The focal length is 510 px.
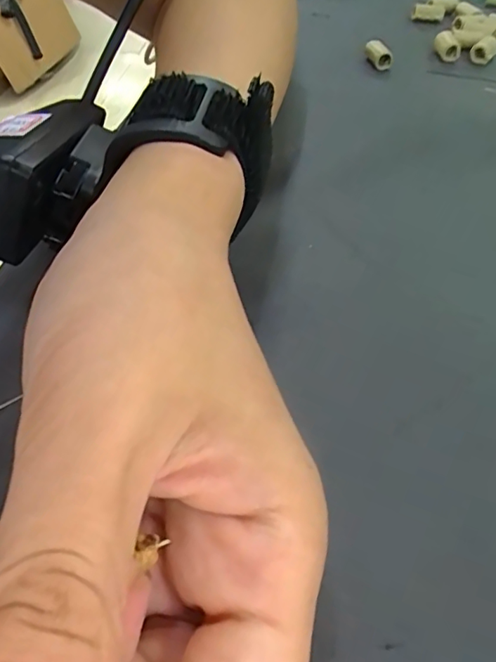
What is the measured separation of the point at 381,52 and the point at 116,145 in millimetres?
232

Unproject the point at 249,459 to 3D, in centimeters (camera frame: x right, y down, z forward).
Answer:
(0.0, 2.2, 8.7)

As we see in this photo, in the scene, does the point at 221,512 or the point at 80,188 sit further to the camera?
the point at 80,188

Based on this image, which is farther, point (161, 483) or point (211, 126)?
point (211, 126)

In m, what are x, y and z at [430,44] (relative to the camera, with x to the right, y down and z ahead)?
(0.119, -0.187, 0.333)

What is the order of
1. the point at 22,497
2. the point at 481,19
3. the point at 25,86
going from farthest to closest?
the point at 25,86
the point at 481,19
the point at 22,497

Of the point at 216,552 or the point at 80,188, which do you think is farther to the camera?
the point at 80,188

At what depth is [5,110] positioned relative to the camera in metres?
1.78

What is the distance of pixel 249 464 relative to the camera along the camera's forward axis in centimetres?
8.7

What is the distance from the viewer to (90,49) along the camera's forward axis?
6.080 feet

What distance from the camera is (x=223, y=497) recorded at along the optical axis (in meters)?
0.09

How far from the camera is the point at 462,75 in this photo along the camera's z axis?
1.036 ft

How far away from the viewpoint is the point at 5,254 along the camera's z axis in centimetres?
15.6

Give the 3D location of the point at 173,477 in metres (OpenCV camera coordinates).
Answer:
(-0.013, 0.025, 0.086)

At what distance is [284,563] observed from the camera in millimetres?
82

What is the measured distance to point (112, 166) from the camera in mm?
144

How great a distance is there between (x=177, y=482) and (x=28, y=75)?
212.9 centimetres

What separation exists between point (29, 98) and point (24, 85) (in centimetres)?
4.5

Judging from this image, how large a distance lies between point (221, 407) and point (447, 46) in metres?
0.33

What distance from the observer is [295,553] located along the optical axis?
0.08 metres

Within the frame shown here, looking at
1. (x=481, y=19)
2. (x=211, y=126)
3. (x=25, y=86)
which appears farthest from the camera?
(x=25, y=86)

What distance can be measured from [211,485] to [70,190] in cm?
10.9
